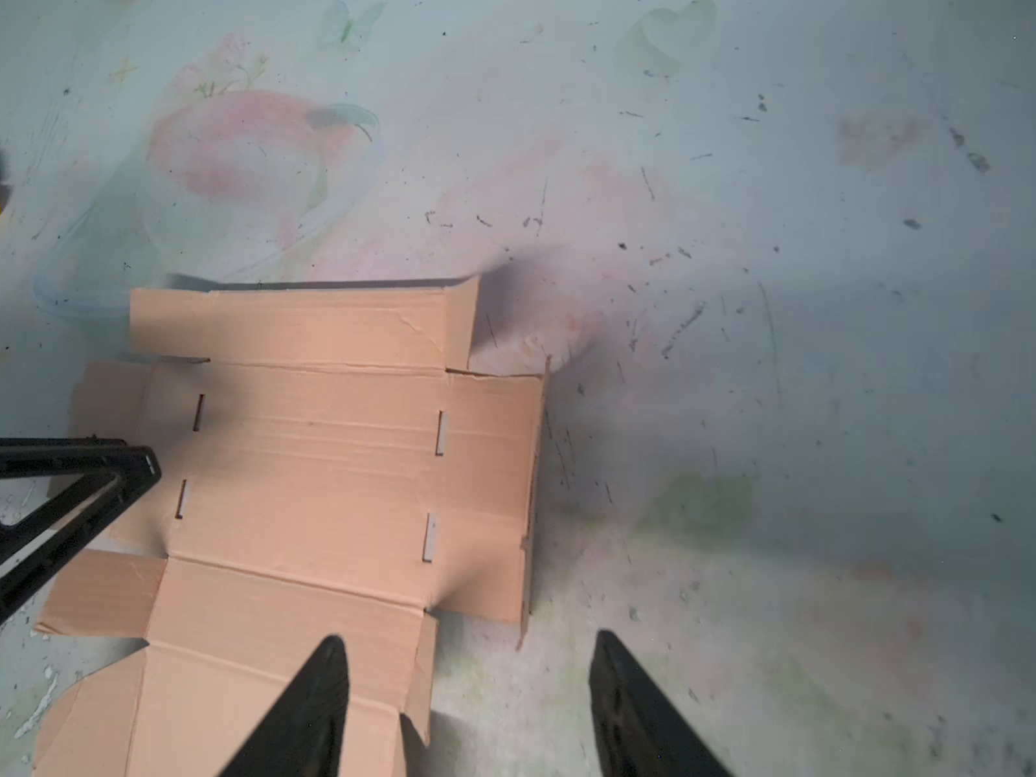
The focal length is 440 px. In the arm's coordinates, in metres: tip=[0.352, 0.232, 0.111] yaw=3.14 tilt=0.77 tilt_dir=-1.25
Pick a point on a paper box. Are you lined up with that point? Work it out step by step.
Paper box: pixel (337, 508)
Spot straight below the gripper: (526, 592)
Error right in the image ≈ -0.092 m
Error up in the image ≈ 0.035 m
Image right, in the arm's axes = (cos(yaw), sin(yaw)) = (cos(3.14), sin(3.14)) = (-1.000, 0.002)
Image up, in the arm's axes = (-sin(yaw), cos(yaw)) = (-0.002, -1.000)
Move = error right · image right + error up · image up = -0.092 · (-1.000, 0.002) + 0.035 · (-0.002, -1.000) = (0.092, -0.035) m
New position = tip + move = (0.352, 0.232) + (0.092, -0.035) = (0.444, 0.197) m
Distance to move = √(0.092² + (-0.035)²) = 0.098 m
Lined up (within 0.02 m)? 0.098 ≥ 0.02, so no
